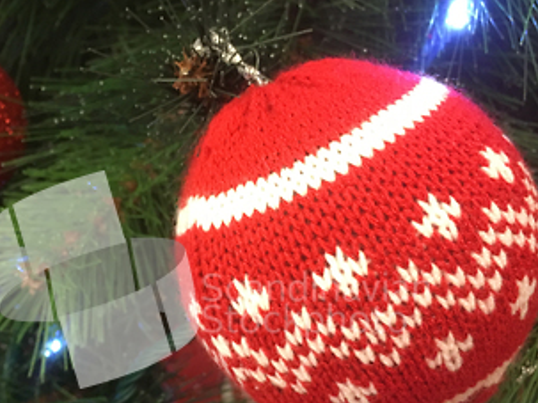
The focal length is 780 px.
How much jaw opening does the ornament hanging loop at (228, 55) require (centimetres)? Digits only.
0.5

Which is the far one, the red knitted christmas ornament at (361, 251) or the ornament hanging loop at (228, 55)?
ornament hanging loop

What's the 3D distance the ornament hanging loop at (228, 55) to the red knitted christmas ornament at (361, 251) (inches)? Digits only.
2.8

